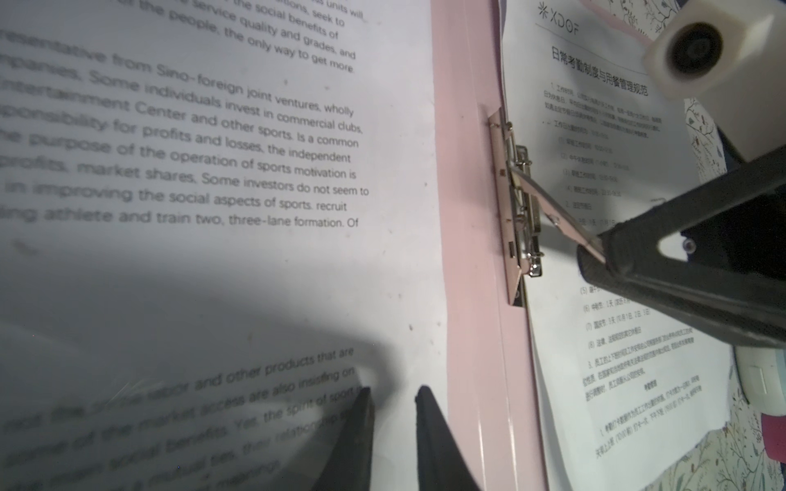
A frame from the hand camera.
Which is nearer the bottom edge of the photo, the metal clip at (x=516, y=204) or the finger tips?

the finger tips

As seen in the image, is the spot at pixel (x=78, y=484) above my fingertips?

no

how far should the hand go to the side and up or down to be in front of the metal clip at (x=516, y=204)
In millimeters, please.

63 to the right; 43 up

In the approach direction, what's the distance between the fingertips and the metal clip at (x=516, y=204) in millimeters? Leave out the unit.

69

